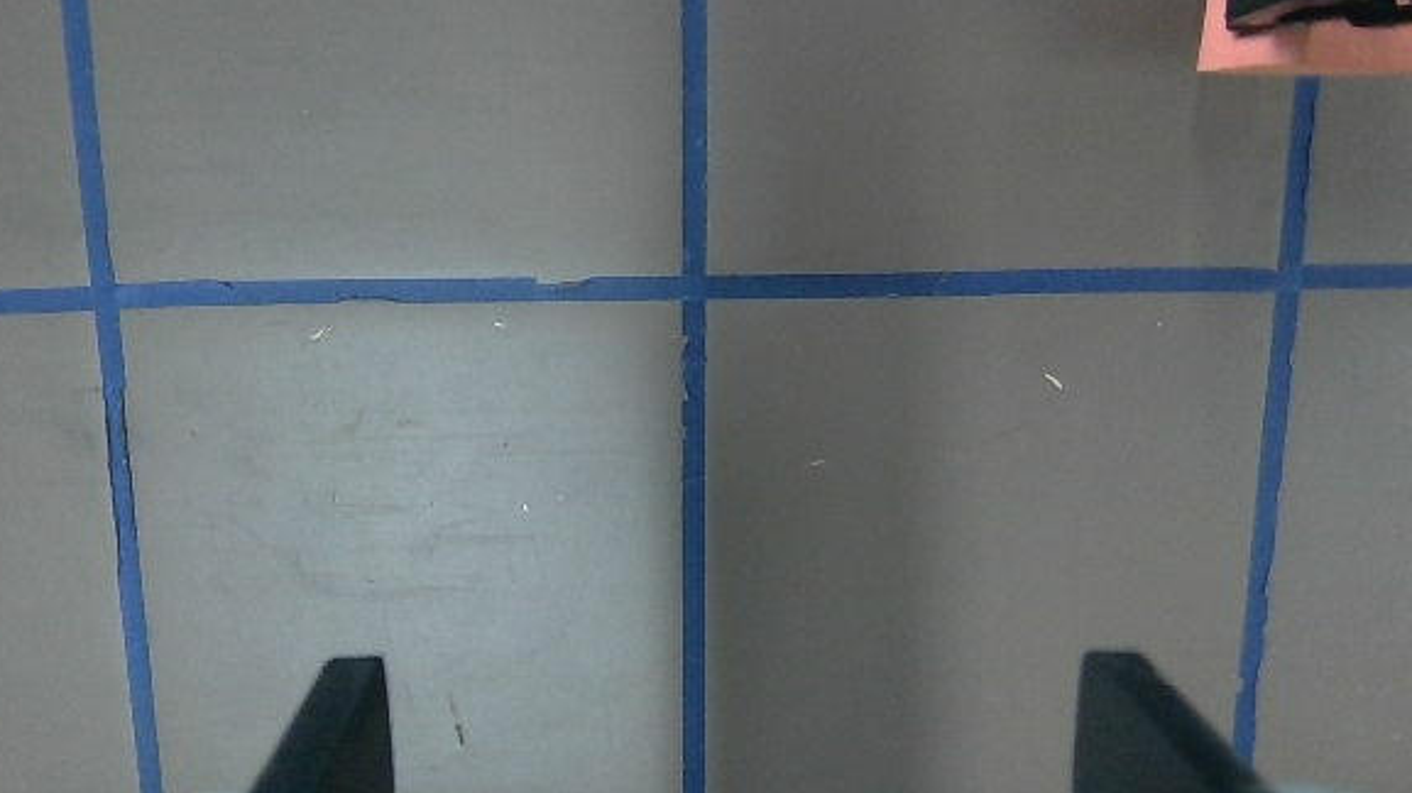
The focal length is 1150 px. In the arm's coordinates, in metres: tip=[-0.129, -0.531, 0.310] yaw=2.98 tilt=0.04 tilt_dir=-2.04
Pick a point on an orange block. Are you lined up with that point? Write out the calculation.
Orange block: pixel (1327, 47)
Going straight down, the gripper lands at: (684, 368)
Error right in the picture ≈ 0.198 m
Error up in the picture ≈ 0.111 m
Picture right, in the arm's axes = (cos(yaw), sin(yaw)) = (cos(2.98), sin(2.98)) = (-0.987, 0.161)
Picture up, in the arm's axes = (-sin(yaw), cos(yaw)) = (-0.161, -0.987)
Move = error right × picture right + error up × picture up = 0.198 × (-0.987, 0.161) + 0.111 × (-0.161, -0.987) = (-0.213, -0.078) m
Goal = tip + move = (-0.129, -0.531) + (-0.213, -0.078) = (-0.342, -0.609) m
Length of the move = √((-0.213)² + (-0.078)²) = 0.227 m
Lined up (within 0.02 m)? 0.227 ≥ 0.02, so no
